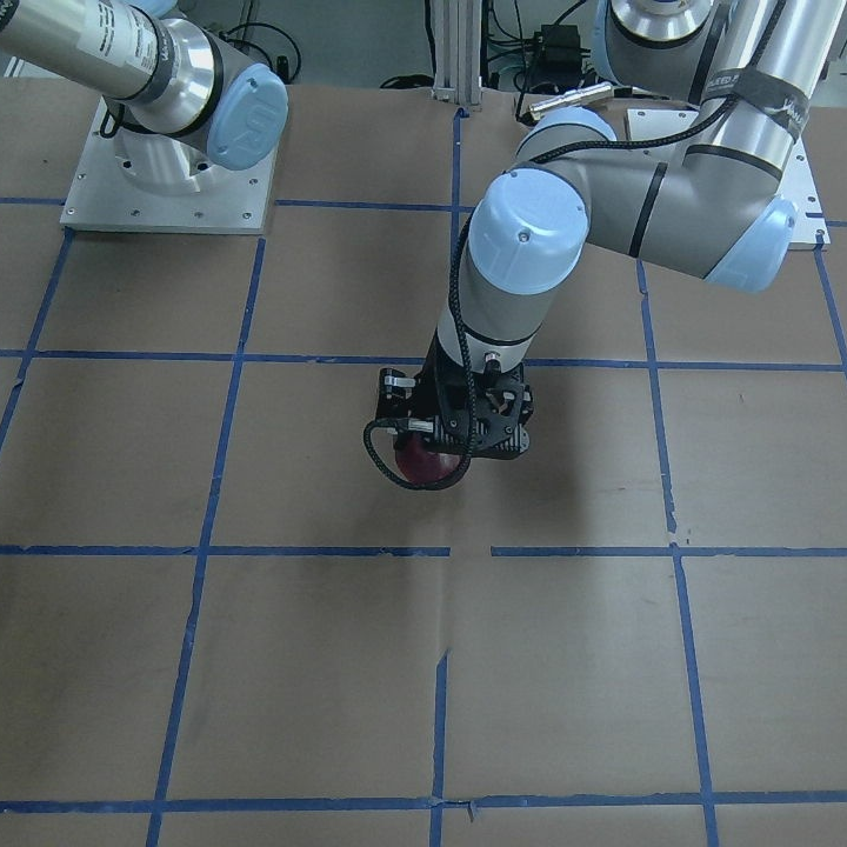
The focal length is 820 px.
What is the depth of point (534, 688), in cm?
79.0
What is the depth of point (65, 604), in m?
0.806
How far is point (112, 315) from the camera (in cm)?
98.5
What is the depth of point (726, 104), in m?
0.597
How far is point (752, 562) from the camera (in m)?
0.864
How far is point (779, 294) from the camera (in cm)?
104.4
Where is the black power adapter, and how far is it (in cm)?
(553, 53), 223.1 cm
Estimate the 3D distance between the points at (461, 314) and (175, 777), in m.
0.493
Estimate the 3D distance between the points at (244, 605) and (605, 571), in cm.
36.7
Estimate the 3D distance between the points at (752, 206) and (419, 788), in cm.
57.0
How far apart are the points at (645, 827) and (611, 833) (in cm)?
3.2
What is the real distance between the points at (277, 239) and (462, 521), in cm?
45.9
